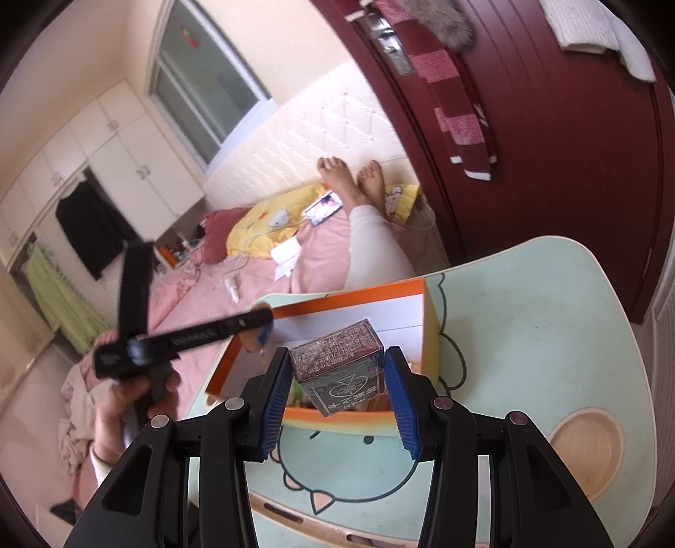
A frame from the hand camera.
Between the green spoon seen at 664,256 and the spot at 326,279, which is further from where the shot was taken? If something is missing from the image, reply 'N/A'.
N/A

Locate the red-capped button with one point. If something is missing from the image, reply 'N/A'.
N/A

